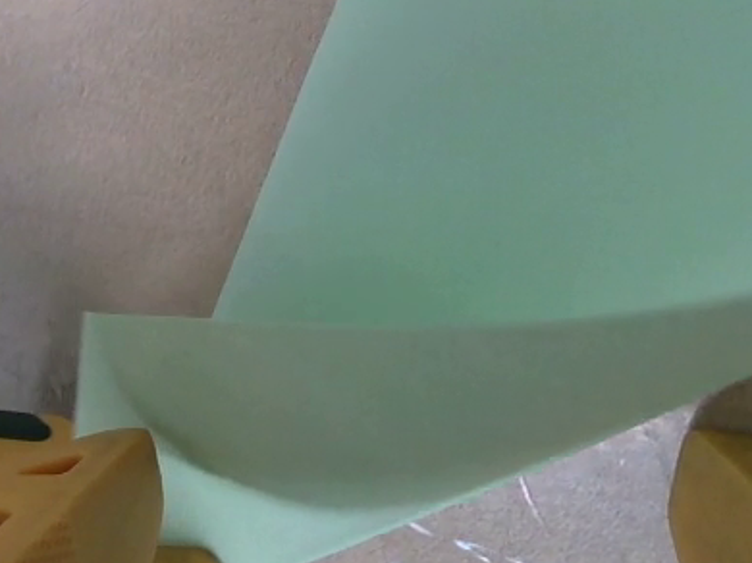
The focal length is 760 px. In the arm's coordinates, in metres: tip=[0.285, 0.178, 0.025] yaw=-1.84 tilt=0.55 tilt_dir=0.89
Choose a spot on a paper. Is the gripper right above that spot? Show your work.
Paper: pixel (604, 160)
Spot straight below the gripper: (464, 415)
Offset right in the picture ≈ 0.018 m
Offset up in the picture ≈ 0.038 m
Picture right, in the arm's axes = (cos(yaw), sin(yaw)) = (cos(-1.84), sin(-1.84)) = (-0.266, -0.964)
Picture up, in the arm's axes = (-sin(yaw), cos(yaw)) = (0.964, -0.266)
Move = offset right × picture right + offset up × picture up = 0.018 × (-0.266, -0.964) + 0.038 × (0.964, -0.266) = (0.032, -0.027) m
New position = tip + move = (0.285, 0.178) + (0.032, -0.027) = (0.317, 0.151) m
Length of the move = √(0.032² + (-0.027)²) = 0.042 m
Lined up (within 0.02 m)? 0.042 ≥ 0.02, so no
